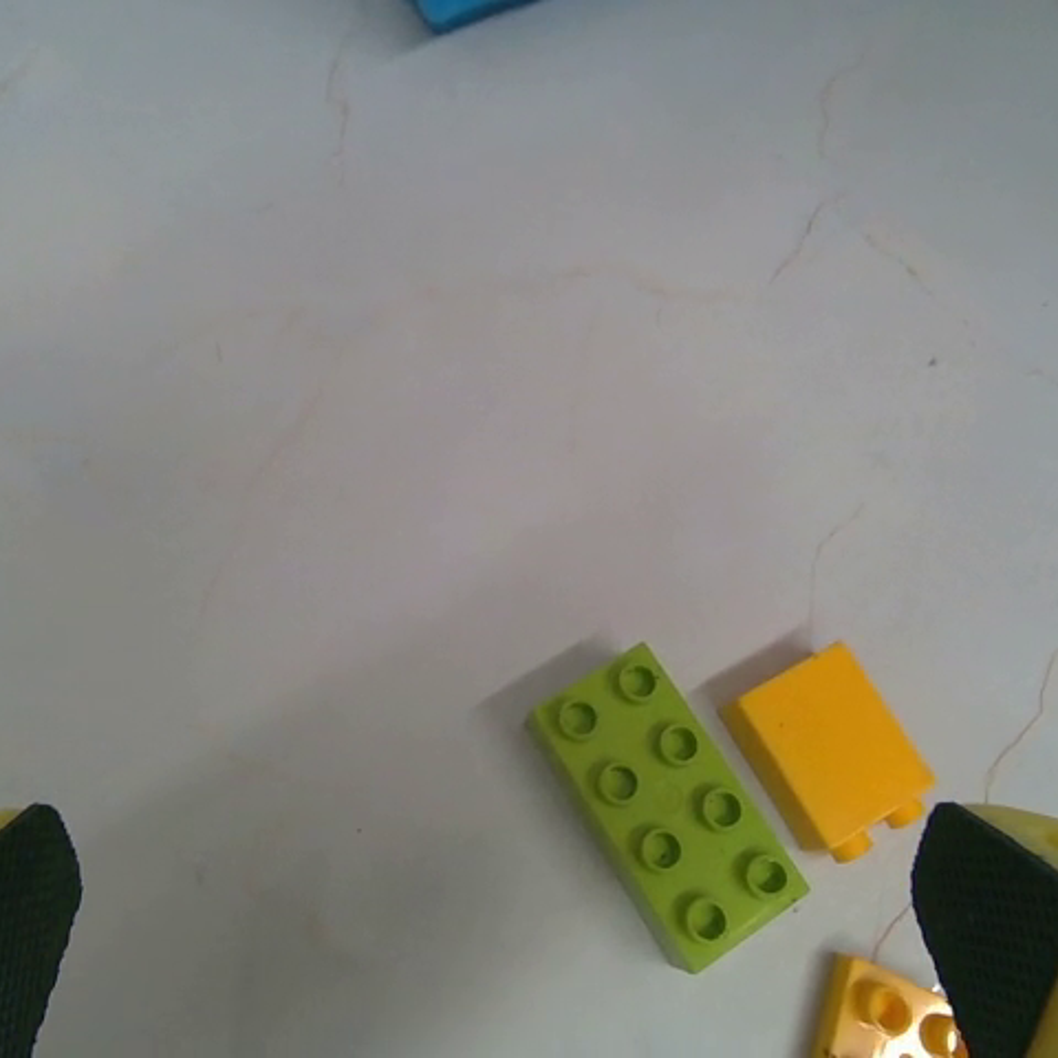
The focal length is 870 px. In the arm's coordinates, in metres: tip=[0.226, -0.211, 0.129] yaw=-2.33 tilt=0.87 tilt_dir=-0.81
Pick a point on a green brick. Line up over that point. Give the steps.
Green brick: at (671, 805)
Spot straight below the gripper: (461, 883)
Gap right in the picture ≈ 0.045 m
Gap up in the picture ≈ 0.015 m
Picture right, in the arm's axes = (cos(yaw), sin(yaw)) = (cos(-2.33), sin(-2.33)) = (-0.688, -0.725)
Picture up, in the arm's axes = (-sin(yaw), cos(yaw)) = (0.725, -0.688)
Move = gap right × picture right + gap up × picture up = 0.045 × (-0.688, -0.725) + 0.015 × (0.725, -0.688) = (-0.020, -0.043) m
Goal = tip + move = (0.226, -0.211) + (-0.020, -0.043) = (0.206, -0.254) m
Length of the move = √((-0.020)² + (-0.043)²) = 0.047 m
Lined up before moving (within 0.02 m)? 0.047 ≥ 0.02, so no
